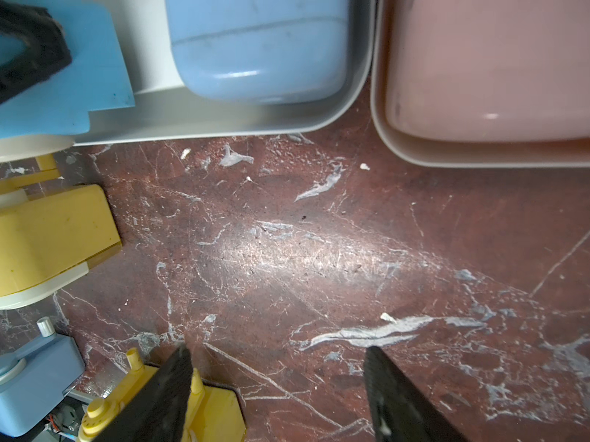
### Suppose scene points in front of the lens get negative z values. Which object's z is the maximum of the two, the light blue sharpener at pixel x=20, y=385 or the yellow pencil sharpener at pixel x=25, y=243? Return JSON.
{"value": "the yellow pencil sharpener"}

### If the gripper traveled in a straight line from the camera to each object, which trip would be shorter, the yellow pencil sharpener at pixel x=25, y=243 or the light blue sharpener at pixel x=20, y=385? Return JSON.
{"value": "the yellow pencil sharpener"}

